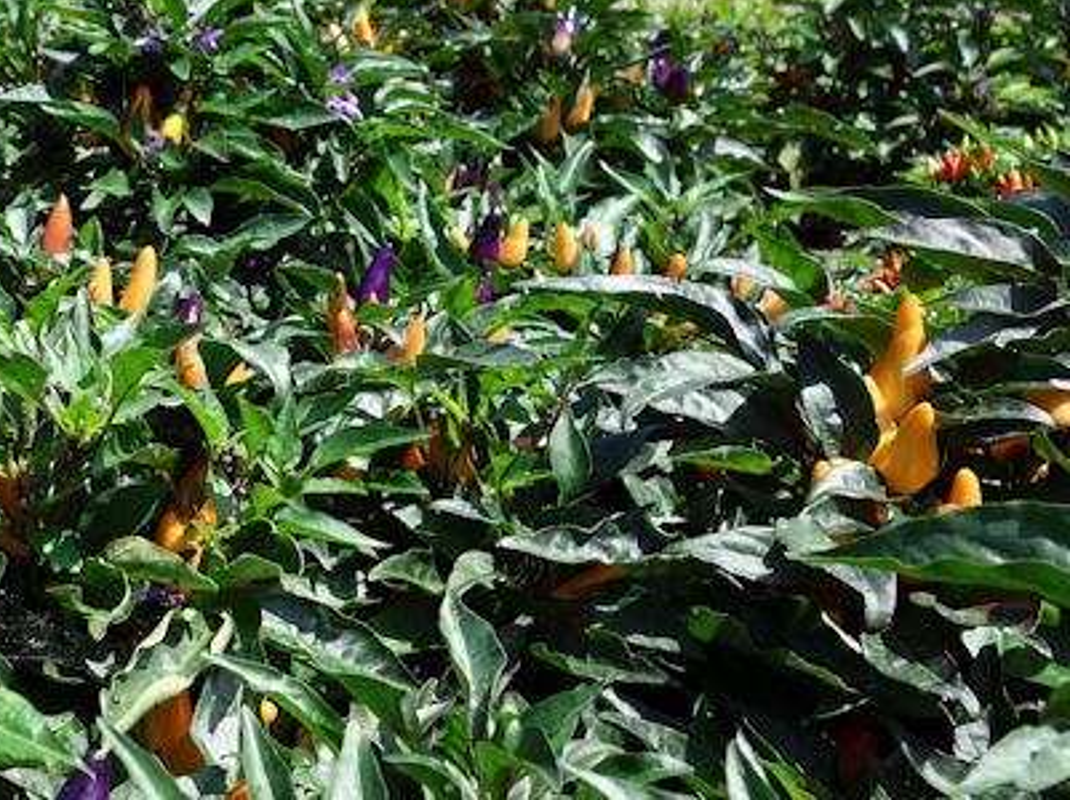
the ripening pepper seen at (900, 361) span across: 1.7 centimetres
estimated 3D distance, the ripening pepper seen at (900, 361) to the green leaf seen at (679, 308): 7.2 centimetres
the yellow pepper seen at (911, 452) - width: 1.7 centimetres
